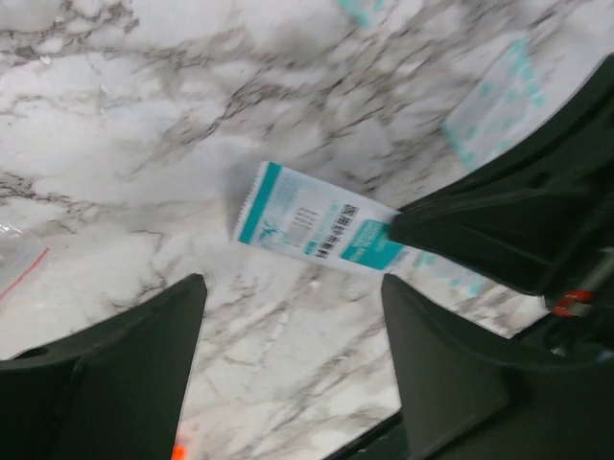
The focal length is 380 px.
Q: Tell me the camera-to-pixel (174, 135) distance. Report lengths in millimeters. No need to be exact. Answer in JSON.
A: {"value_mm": 192}
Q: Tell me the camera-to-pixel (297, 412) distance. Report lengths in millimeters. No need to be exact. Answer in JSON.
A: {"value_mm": 299}
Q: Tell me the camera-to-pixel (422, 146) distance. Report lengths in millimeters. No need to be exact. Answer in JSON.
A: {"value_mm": 267}
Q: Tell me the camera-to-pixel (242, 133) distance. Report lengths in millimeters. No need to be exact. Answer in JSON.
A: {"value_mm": 207}
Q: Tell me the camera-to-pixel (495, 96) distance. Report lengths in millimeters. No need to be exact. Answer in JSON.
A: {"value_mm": 283}
